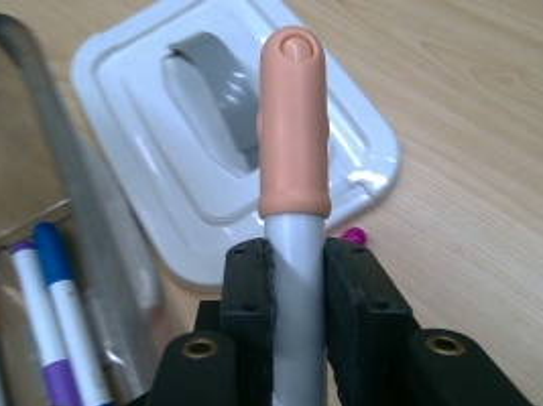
how long the peach cap in real life
In centimetres, please.
=> 4.1
Width of the peach cap please. In centimetres, please.
=> 1.5
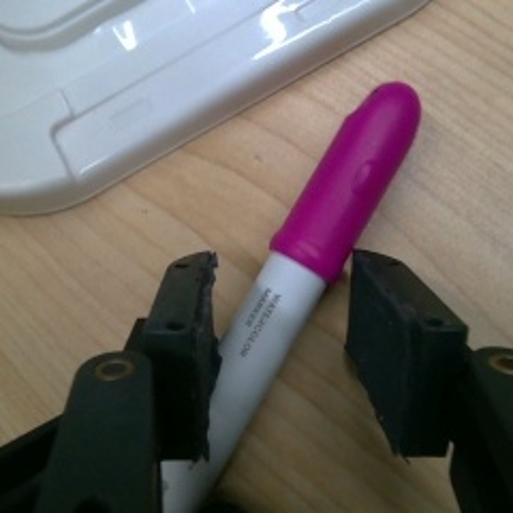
how long the magenta-capped marker in real life
In centimetres, please.
=> 3.9
Width of the magenta-capped marker please. In centimetres, please.
=> 1.3
